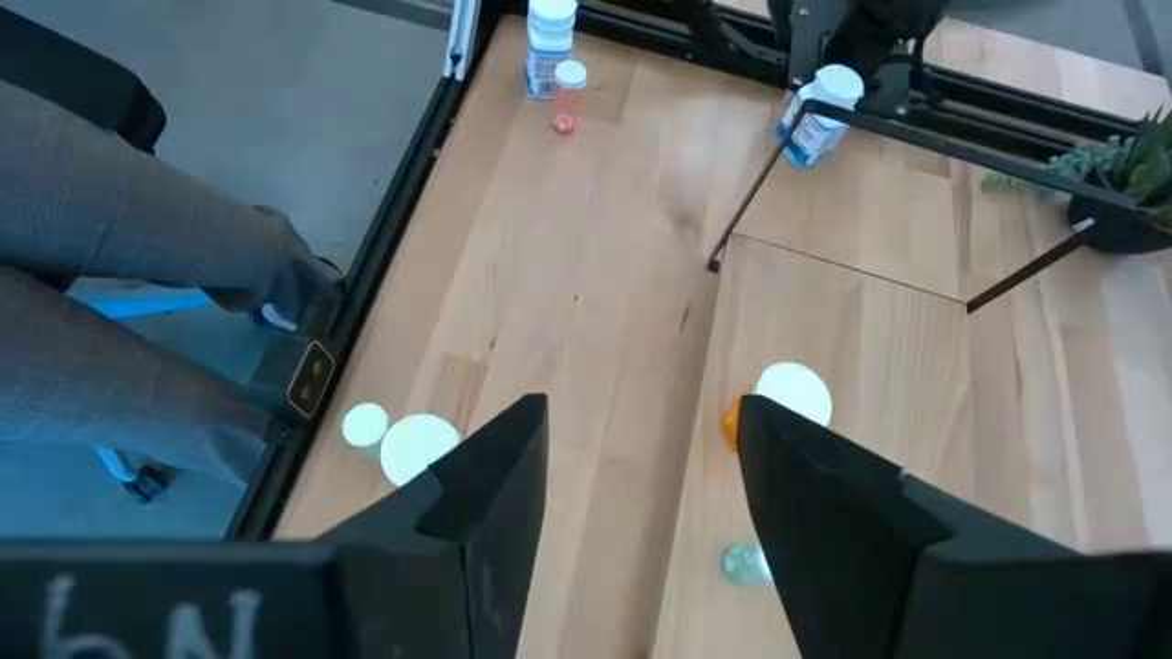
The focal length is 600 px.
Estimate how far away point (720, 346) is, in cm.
42.3
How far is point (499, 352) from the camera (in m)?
0.448
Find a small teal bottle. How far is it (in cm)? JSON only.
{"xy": [742, 559], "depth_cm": 34.8}
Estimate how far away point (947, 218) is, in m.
0.566
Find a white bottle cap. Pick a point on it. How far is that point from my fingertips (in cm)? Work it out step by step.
Where the fingertips would meet: at (643, 427), depth: about 10.9 cm
White bottle cap: at (422, 438), depth: about 34.8 cm
Ahead = object depth - fingertip depth = 34.8 - 10.9 = 23.9 cm
Right of the fingertips: about -10.6 cm
Down from the fingertips: about 4.7 cm
Straight-line distance = sqrt(ahead^2 + right^2 + down^2) = sqrt(23.9^2 + (-10.6)^2 + 4.7^2) = 26.6 cm
